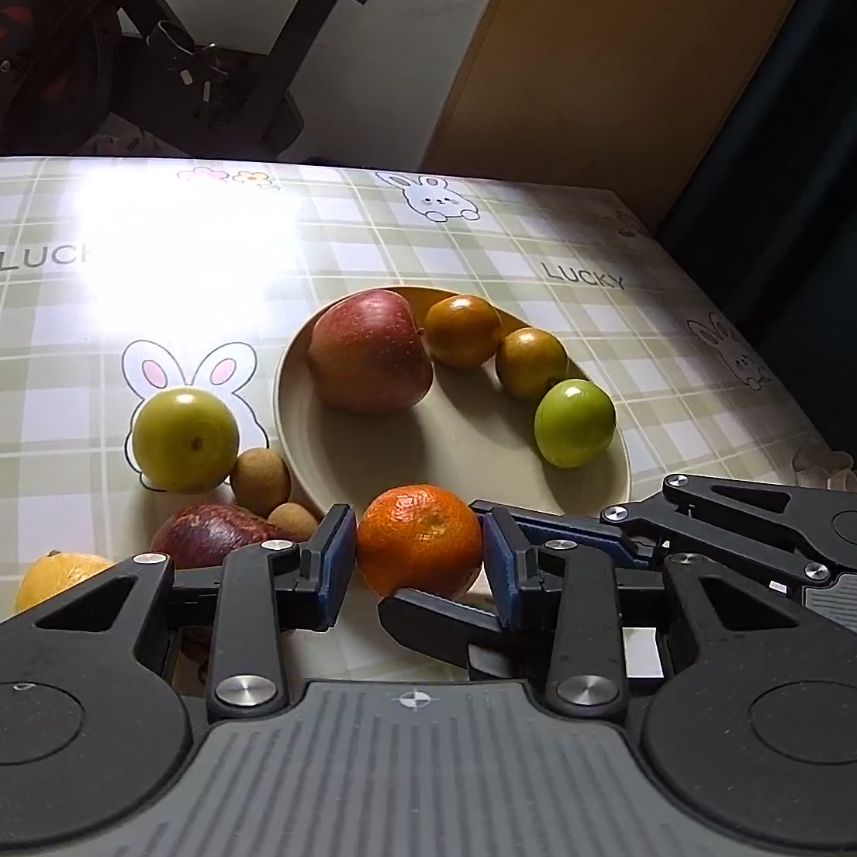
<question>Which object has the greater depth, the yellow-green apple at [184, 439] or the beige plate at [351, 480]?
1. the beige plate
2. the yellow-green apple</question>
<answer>1. the beige plate</answer>
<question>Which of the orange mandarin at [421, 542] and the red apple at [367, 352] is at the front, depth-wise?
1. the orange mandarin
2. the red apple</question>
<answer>1. the orange mandarin</answer>
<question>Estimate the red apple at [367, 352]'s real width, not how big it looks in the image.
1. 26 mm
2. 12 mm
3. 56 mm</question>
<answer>3. 56 mm</answer>
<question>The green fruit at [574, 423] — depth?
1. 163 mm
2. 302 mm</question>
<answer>2. 302 mm</answer>
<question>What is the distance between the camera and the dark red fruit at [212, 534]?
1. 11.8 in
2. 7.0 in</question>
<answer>2. 7.0 in</answer>
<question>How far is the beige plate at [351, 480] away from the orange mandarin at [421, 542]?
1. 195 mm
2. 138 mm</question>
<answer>2. 138 mm</answer>
